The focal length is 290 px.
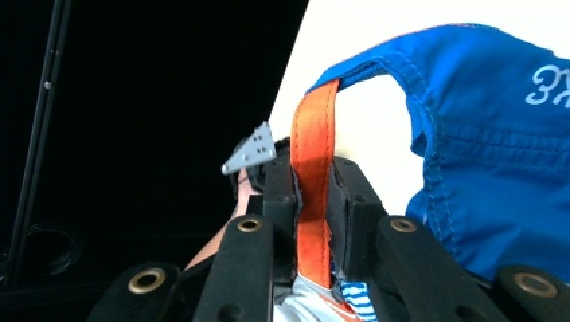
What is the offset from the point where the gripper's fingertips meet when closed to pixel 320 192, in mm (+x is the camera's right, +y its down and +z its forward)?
(5, 6, 1)

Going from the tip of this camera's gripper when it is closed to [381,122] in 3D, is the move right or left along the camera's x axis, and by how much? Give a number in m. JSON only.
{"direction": "right", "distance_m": 0.134}

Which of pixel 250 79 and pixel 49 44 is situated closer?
pixel 49 44

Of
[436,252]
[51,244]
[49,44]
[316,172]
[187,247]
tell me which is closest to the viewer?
[436,252]

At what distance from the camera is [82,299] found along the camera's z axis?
1170 millimetres

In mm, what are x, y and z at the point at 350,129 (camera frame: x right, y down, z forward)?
(106, -51, 474)

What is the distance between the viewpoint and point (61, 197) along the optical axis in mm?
1112

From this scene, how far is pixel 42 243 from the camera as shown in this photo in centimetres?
114.2

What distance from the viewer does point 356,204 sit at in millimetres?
76

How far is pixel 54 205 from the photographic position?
111.5 centimetres

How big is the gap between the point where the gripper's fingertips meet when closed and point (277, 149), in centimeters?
33.8

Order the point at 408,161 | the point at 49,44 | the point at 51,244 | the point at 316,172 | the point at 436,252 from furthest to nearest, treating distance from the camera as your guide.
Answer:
the point at 51,244, the point at 49,44, the point at 408,161, the point at 316,172, the point at 436,252

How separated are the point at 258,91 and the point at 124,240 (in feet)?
3.07

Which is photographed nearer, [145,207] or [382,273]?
[382,273]

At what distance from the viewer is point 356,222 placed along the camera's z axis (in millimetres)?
77

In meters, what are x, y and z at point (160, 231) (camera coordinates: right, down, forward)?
(-0.607, 0.348, 1.429)

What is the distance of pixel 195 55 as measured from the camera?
110.3 centimetres

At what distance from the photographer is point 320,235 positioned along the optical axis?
120mm

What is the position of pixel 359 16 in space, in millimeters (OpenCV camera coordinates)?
(127, -243, 490)

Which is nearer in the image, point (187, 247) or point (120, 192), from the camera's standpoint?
point (120, 192)

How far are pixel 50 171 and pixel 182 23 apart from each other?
0.71 metres

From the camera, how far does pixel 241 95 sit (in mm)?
1278

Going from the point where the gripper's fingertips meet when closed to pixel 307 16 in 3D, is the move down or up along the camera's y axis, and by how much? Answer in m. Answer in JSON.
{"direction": "up", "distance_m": 0.303}

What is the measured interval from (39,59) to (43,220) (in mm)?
623

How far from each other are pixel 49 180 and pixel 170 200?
0.46m

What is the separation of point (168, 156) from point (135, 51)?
0.44 metres

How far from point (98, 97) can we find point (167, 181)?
1.488 feet
